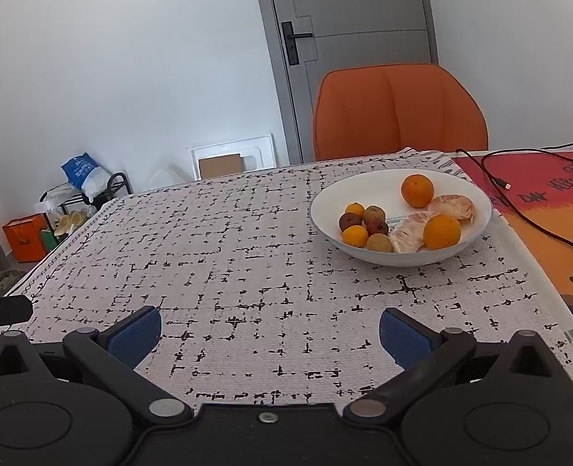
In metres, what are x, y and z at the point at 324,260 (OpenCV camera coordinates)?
(0.040, 0.029, 0.358)

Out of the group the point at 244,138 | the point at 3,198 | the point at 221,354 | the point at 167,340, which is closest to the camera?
the point at 221,354

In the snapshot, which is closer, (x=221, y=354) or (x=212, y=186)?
(x=221, y=354)

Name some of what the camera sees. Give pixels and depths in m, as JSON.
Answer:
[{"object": "orange chair", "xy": [399, 113], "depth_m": 0.854}, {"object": "white bowl", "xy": [474, 191], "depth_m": 0.360}, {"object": "orange mat", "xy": [552, 200], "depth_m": 0.387}]

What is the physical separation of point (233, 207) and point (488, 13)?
1225 millimetres

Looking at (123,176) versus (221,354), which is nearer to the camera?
(221,354)

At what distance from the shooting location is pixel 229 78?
5.505 ft

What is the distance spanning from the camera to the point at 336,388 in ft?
0.72

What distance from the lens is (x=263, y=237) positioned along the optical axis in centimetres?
42.0

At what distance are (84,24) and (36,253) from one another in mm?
1685

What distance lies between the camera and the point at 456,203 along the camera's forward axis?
350 millimetres

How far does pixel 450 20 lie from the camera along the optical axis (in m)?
1.26

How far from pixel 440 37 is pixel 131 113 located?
1.77 m

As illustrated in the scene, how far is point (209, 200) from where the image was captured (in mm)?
560

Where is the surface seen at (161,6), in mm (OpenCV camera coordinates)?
(-663, -1233, 1472)

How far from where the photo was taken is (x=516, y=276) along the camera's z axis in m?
0.27

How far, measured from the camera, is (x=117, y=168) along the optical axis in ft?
6.37

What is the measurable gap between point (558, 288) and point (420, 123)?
2.279ft
